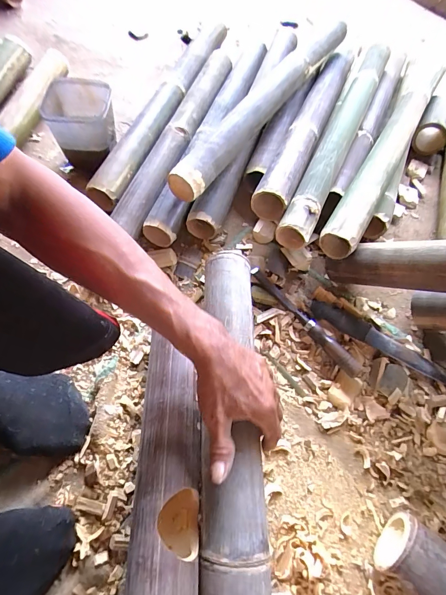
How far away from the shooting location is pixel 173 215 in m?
0.591

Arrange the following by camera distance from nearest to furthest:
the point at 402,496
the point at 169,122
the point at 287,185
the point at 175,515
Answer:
the point at 175,515, the point at 402,496, the point at 287,185, the point at 169,122

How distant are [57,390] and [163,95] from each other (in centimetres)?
62.0

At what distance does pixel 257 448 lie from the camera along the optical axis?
15.62 inches

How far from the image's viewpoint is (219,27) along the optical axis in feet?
2.683

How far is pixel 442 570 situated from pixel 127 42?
3.915ft

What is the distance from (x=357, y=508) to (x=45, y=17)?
128.1cm

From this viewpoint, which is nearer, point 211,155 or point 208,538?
point 208,538

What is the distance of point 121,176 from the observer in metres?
0.601

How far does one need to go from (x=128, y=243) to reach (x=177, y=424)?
216 mm

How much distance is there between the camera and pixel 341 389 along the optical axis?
1.716 feet

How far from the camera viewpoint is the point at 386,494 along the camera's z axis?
1.535 feet

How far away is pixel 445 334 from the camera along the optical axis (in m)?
0.584

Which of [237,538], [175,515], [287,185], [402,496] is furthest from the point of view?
[287,185]

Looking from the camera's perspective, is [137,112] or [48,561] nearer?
[48,561]

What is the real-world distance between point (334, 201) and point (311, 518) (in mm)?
500

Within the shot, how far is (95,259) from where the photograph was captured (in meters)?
0.324

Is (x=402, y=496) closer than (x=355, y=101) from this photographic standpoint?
Yes

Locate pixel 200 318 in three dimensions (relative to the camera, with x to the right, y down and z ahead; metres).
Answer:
(-0.024, 0.023, 0.366)

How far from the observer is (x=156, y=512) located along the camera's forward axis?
0.348 meters

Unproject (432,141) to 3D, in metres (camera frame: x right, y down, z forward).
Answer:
(0.473, -0.352, 0.763)

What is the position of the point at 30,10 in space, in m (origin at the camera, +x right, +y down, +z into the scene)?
(-0.511, -0.760, 0.896)

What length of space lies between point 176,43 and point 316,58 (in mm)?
411
